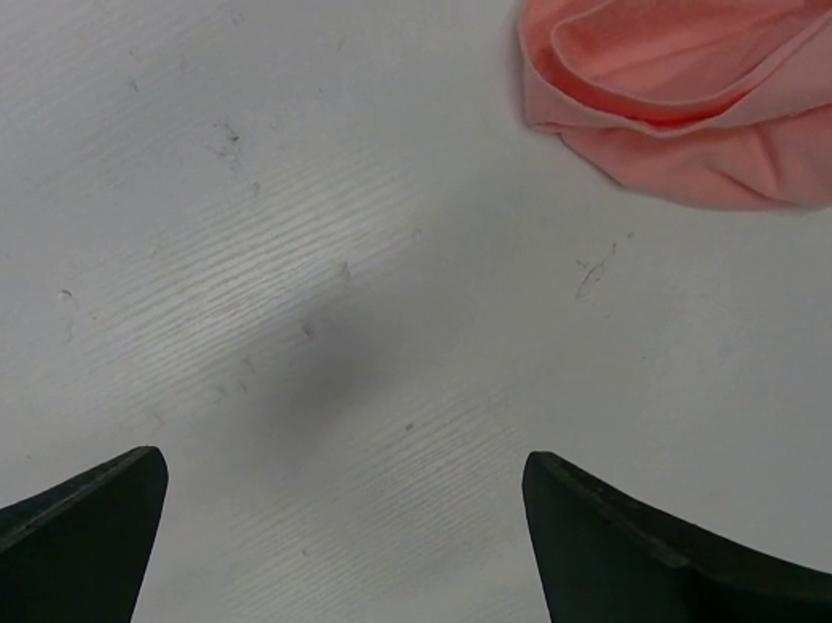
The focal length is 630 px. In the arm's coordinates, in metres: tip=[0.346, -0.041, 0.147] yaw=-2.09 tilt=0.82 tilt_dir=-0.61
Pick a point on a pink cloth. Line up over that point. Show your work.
Pink cloth: at (735, 104)
Where the gripper would land: (326, 411)
Error right in the picture ≈ 0.162 m
Error up in the picture ≈ 0.126 m
Picture right, in the arm's axes = (cos(yaw), sin(yaw)) = (cos(-2.09), sin(-2.09)) = (-0.496, -0.868)
Picture up, in the arm's axes = (-sin(yaw), cos(yaw)) = (0.868, -0.496)
Move = error right × picture right + error up × picture up = 0.162 × (-0.496, -0.868) + 0.126 × (0.868, -0.496) = (0.029, -0.203) m
New position = tip + move = (0.346, -0.041) + (0.029, -0.203) = (0.375, -0.244) m
Length of the move = √(0.029² + (-0.203)²) = 0.205 m
Lined up already (within 0.02 m)? 0.205 ≥ 0.02, so no
